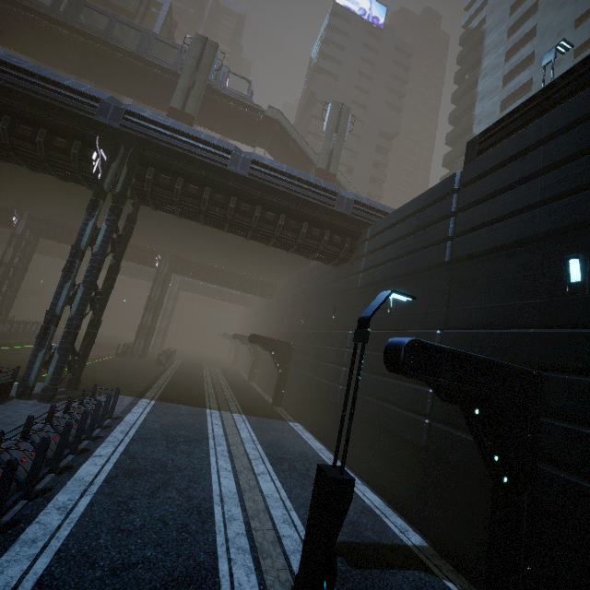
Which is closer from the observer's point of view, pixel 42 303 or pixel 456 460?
pixel 456 460

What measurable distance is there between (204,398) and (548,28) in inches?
1651

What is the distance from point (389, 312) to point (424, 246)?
3.09m

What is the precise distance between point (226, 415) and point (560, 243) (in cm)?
1610

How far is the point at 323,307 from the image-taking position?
801 inches

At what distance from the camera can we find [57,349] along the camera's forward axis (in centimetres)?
1248

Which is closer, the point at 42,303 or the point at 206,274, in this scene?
the point at 206,274

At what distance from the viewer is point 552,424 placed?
19.8ft

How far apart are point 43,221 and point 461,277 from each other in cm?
3713

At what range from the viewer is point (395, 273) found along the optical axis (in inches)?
503

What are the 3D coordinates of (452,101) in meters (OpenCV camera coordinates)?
(19.43, -23.88, 36.47)

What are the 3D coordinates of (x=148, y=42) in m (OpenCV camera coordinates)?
(-13.62, -23.50, 27.50)

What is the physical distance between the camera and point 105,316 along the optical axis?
61094mm

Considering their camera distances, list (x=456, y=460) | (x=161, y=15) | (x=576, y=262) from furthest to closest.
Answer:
1. (x=161, y=15)
2. (x=456, y=460)
3. (x=576, y=262)

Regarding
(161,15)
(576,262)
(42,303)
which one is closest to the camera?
(576,262)

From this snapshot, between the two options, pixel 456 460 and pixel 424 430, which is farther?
pixel 424 430

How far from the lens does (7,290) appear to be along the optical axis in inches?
1200

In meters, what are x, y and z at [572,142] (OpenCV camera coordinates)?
(6.74, -3.70, 7.15)

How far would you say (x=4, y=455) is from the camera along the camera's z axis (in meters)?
6.37

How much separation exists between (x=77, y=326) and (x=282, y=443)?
10543 mm

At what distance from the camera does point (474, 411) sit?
6000 mm

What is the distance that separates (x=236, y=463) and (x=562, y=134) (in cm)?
1380

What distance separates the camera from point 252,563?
5898 mm
